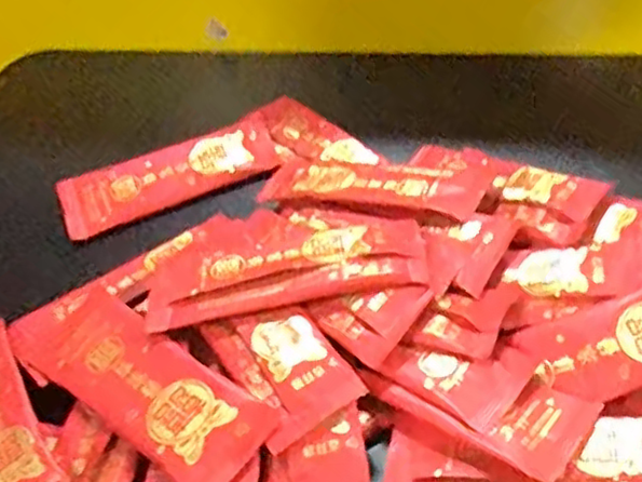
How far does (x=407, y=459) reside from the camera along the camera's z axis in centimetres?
31.5

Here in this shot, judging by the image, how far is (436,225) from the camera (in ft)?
1.250

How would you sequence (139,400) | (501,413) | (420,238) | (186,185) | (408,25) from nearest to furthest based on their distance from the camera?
(501,413)
(139,400)
(420,238)
(186,185)
(408,25)

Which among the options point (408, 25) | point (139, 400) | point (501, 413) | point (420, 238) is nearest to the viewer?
point (501, 413)

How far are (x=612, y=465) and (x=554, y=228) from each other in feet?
0.443

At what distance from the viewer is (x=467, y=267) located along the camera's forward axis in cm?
36.1

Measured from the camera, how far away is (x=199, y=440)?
1.044 feet

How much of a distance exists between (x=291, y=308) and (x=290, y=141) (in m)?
0.182

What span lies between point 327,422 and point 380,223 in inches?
4.62

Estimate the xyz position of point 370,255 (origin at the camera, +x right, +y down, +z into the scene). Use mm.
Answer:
(25, 7, 361)

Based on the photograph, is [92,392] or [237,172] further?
[237,172]

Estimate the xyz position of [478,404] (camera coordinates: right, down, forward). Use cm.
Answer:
(7.0, 7.3, 31.4)

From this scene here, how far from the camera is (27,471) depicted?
33.2cm

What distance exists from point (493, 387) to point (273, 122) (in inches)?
10.59

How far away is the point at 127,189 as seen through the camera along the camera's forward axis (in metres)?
0.484

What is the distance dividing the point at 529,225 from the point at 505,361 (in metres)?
0.085

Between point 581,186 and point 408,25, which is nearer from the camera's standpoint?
point 581,186

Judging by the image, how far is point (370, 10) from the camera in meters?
0.648

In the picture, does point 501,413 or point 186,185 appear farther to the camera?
point 186,185

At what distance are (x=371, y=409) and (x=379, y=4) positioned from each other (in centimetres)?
41.6

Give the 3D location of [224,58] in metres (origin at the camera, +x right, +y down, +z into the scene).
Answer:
(-0.076, -0.147, 0.611)

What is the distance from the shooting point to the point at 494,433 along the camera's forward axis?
30.1 centimetres

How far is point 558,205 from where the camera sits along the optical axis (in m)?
0.377
